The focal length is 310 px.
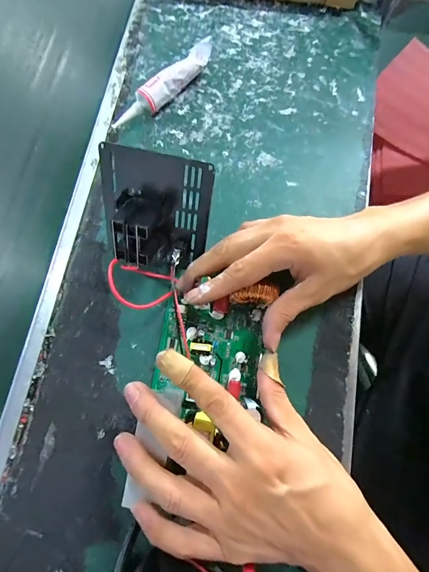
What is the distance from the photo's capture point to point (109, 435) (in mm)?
258

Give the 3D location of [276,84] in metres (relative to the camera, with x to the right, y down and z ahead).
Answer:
(0.067, -0.216, 0.335)

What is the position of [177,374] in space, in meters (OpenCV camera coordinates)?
(-0.023, 0.056, 0.197)

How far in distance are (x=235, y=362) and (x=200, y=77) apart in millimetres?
303

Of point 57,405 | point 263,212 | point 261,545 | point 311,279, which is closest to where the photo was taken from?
point 261,545

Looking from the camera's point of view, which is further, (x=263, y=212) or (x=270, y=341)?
(x=263, y=212)

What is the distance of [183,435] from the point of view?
0.186m

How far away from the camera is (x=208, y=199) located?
24.2 cm

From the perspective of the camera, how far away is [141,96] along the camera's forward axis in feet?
1.022

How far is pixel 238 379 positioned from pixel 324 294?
0.322 ft

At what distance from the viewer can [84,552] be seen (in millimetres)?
236

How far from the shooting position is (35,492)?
24.7cm

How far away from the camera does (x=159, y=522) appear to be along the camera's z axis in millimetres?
187

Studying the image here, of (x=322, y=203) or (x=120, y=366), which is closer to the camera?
(x=120, y=366)

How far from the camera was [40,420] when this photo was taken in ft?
0.857

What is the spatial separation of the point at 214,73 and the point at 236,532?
1.346ft

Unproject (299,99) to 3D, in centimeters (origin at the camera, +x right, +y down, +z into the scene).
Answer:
(8.9, -19.6, 32.9)

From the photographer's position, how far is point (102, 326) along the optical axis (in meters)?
0.276

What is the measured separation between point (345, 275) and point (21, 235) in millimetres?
1036

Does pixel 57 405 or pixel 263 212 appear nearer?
pixel 57 405

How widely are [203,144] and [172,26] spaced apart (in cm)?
16.5

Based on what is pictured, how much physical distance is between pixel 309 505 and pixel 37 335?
0.250 metres

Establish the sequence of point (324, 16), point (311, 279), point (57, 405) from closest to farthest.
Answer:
point (311, 279) < point (57, 405) < point (324, 16)
